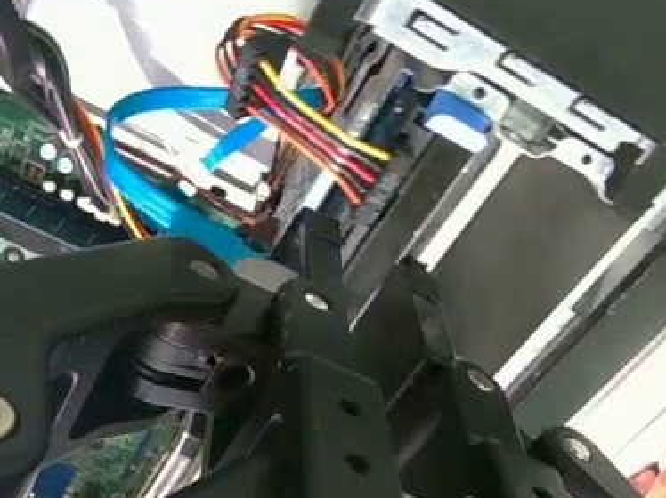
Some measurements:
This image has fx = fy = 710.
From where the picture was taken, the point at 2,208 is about 0.332 m away.
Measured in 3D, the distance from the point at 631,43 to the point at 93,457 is 0.408 m.
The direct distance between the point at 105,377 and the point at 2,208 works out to 0.264 m.
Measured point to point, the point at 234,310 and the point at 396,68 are 0.113 m apart.
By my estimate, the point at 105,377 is 0.102 m from the camera.
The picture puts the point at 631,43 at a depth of 0.166 m.
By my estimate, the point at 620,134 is 0.181 m from the camera.
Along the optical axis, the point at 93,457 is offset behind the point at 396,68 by 0.248 m.
